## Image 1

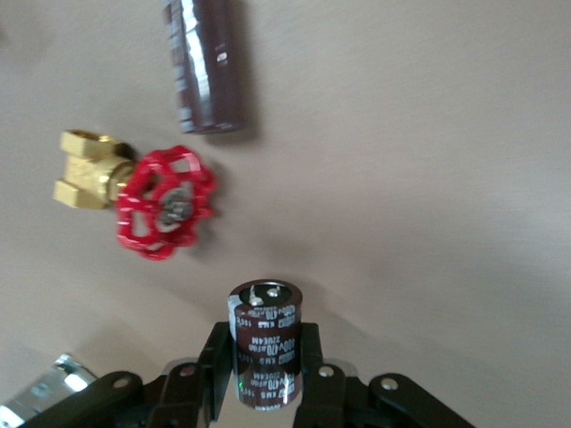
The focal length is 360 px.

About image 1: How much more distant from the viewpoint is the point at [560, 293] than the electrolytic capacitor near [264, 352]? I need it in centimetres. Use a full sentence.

The extra depth of the point at [560, 293] over the electrolytic capacitor near [264, 352] is 2.7 centimetres.

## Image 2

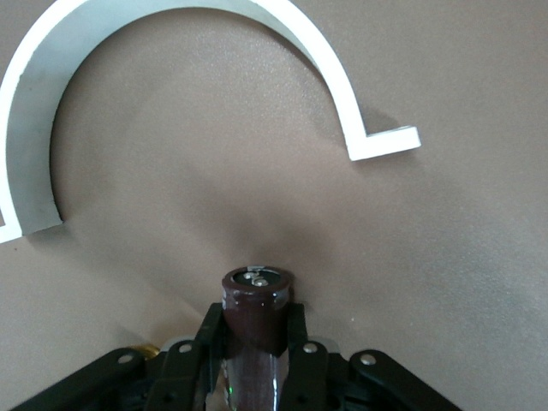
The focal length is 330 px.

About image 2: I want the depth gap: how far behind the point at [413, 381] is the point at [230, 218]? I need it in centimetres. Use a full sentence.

From the camera, the point at [230, 218] is more distant than the point at [413, 381] by 6.2 centimetres.

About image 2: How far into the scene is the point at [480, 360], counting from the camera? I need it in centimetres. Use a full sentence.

The distance between the lens and the point at [480, 360] is 15.6 centimetres.

